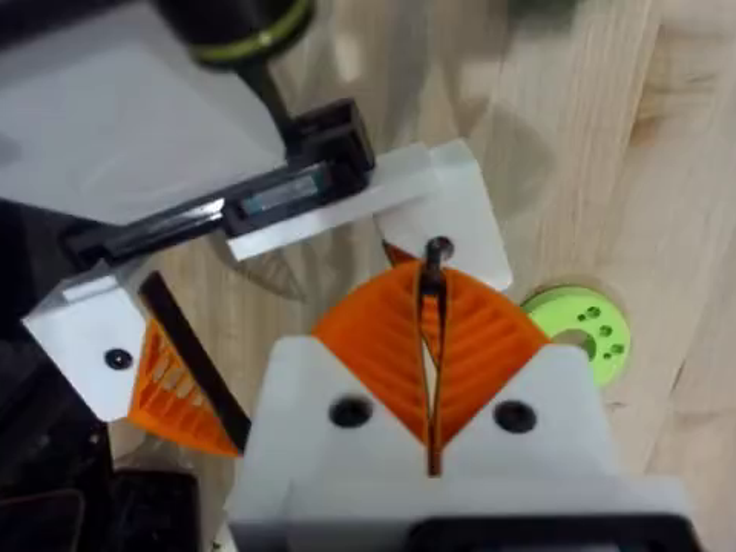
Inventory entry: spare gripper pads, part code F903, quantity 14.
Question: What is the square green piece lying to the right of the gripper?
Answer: The green piece there is actually round, with several small holes in it.

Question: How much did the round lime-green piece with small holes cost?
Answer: Can't tell from the photo

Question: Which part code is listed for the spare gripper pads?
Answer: F903

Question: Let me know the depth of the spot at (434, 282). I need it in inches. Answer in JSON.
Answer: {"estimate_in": 6.7}

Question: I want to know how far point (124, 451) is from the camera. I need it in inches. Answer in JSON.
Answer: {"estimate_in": 19.4}

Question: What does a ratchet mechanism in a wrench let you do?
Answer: It lets you keep turning a fastener in one direction by swinging the handle back and forth without removing the wrench.

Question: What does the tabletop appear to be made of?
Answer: Light-coloured wood

